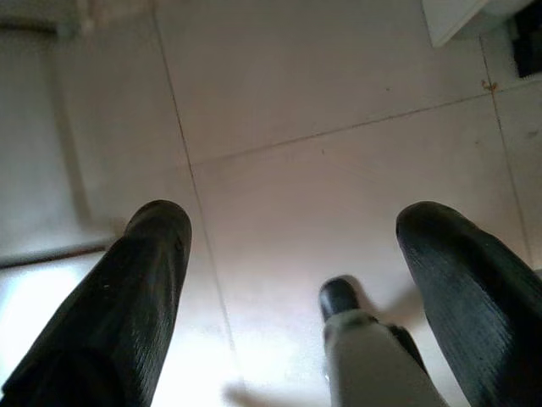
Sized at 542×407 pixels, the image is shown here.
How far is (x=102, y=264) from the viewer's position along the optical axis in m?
0.068

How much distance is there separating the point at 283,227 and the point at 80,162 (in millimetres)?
419

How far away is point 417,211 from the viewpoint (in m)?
0.097

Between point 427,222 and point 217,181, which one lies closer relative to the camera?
point 427,222

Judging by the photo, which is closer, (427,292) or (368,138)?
(427,292)

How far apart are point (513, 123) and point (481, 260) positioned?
28.01 inches

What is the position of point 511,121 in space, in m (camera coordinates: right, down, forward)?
(0.440, -0.150, 0.635)

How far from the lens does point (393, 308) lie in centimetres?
64.4

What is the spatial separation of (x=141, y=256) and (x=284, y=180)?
1.924ft

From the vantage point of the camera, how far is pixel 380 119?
0.644 m

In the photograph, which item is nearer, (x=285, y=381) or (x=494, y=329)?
(x=494, y=329)

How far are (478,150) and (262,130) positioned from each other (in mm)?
404

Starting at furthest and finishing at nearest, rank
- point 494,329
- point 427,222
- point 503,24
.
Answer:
point 503,24 → point 427,222 → point 494,329

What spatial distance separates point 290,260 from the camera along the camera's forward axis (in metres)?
0.650

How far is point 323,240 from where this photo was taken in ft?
2.124

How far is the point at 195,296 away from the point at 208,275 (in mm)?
48

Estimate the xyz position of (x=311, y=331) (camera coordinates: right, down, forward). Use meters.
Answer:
(0.070, 0.242, 0.652)

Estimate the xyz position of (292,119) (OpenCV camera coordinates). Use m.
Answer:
(0.035, -0.156, 0.651)

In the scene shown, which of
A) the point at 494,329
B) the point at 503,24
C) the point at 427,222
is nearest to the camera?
the point at 494,329

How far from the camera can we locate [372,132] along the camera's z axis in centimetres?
64.5

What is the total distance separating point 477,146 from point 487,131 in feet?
0.106

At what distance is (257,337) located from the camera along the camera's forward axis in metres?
0.655

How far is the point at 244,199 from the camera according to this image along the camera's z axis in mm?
656
